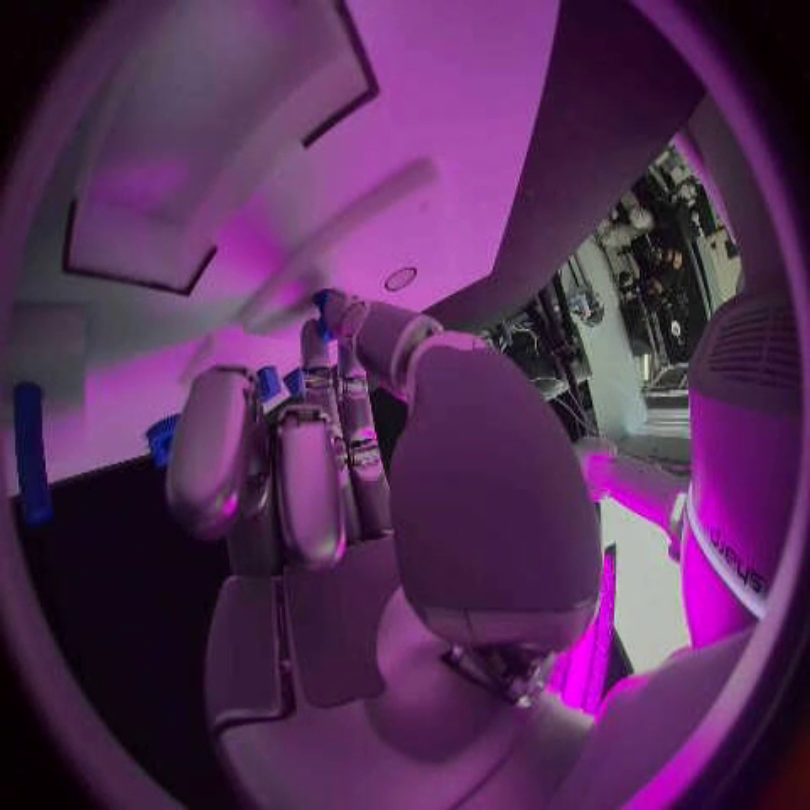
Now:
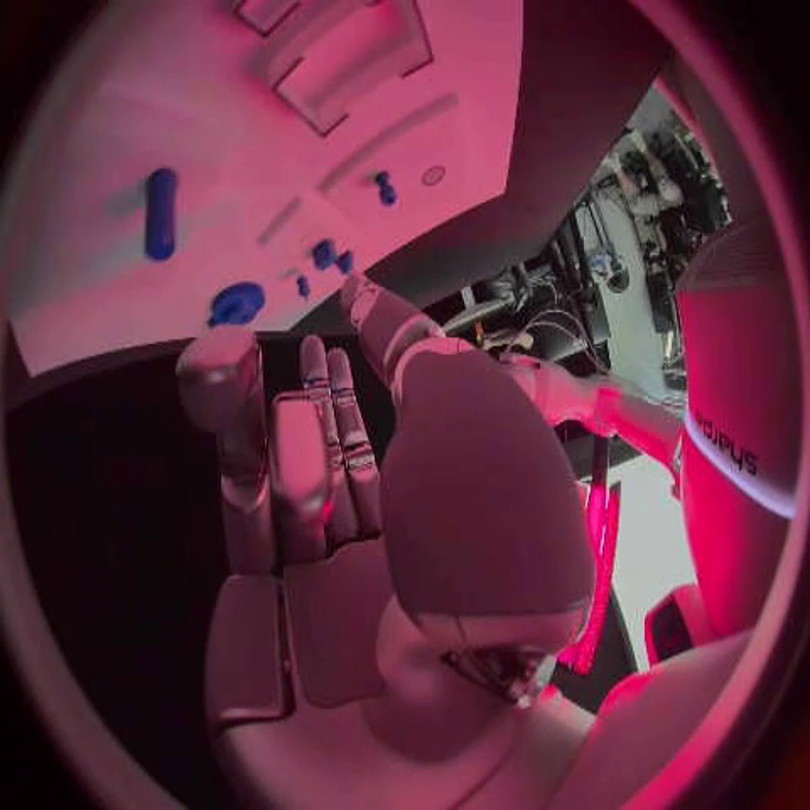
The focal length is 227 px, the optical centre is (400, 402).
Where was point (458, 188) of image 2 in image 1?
[434, 280]
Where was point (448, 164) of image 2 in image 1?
[421, 262]
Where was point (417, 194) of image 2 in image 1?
[379, 300]
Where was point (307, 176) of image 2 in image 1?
[213, 313]
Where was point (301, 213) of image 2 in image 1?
[221, 350]
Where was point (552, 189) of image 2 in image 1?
[542, 259]
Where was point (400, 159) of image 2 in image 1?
[352, 265]
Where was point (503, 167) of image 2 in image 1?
[492, 249]
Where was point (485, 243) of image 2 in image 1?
[464, 318]
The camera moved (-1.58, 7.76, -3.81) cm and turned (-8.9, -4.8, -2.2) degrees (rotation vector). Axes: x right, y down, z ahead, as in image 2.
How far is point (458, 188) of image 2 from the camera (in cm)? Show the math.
In image 1: (434, 280)
Lens distortion: too large to triangulate
Depth ≈ 19.7 cm
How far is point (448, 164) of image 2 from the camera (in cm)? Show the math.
In image 1: (421, 262)
Lens distortion: too large to triangulate
Depth ≈ 15.9 cm
